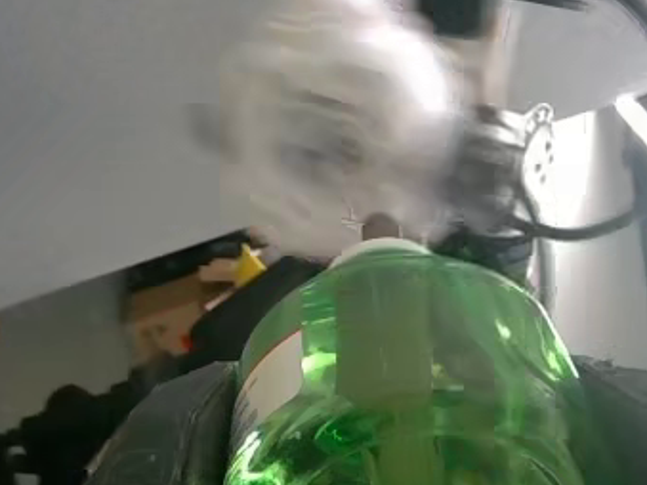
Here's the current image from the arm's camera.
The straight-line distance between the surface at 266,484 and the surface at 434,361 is 22 millimetres.
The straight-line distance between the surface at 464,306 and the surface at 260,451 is 29 millimetres.
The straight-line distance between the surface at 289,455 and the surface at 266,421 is 4 millimetres.
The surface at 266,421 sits 76 millimetres from the camera.
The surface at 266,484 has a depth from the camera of 77 millimetres.
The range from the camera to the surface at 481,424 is 73 millimetres.
